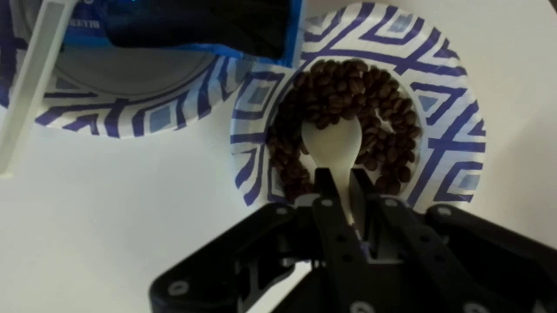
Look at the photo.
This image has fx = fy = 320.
[INFO] the spoon @ column 332, row 141 to the bowl @ column 452, row 108 dist: 67 millimetres
[INFO] Euclidean the dark blue wrapper @ column 196, row 26–the white utensil @ column 32, row 83: 76 millimetres
[INFO] farthest of the bowl @ column 452, row 108 and the dark blue wrapper @ column 196, row 26: the bowl
[INFO] the white utensil @ column 32, row 83 depth (from camera): 141 millimetres
[INFO] the spoon @ column 332, row 141 depth: 185 millimetres
